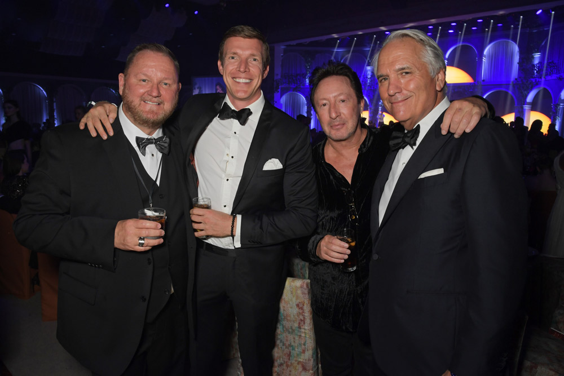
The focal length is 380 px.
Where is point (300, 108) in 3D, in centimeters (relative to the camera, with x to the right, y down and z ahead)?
(95, -400, 1889)

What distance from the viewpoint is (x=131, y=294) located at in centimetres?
168

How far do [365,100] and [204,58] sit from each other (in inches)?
278

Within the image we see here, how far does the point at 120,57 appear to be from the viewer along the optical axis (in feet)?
48.8

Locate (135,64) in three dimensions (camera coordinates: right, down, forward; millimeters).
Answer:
(-723, -610, 1854)

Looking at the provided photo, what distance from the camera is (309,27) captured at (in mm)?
12336

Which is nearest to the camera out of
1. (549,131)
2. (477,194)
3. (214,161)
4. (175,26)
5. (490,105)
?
(477,194)

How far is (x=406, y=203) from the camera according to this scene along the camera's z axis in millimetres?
1438

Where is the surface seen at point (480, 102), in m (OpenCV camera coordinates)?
(0.75, -0.32, 1.42)

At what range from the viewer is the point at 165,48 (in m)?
1.93

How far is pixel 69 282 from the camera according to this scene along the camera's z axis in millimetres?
1690

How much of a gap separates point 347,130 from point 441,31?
15.0 m

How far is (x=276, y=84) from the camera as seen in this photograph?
15.2 m

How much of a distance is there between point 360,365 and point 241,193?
1136 millimetres

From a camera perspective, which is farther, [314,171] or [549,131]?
[549,131]

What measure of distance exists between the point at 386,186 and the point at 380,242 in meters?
0.27

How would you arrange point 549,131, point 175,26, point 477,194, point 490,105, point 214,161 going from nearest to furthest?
point 477,194
point 490,105
point 214,161
point 549,131
point 175,26

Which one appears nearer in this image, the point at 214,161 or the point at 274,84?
the point at 214,161

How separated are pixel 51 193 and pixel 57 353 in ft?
7.97

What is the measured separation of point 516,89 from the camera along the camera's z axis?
1328cm

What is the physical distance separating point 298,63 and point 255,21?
551 centimetres

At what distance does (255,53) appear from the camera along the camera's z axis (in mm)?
2109
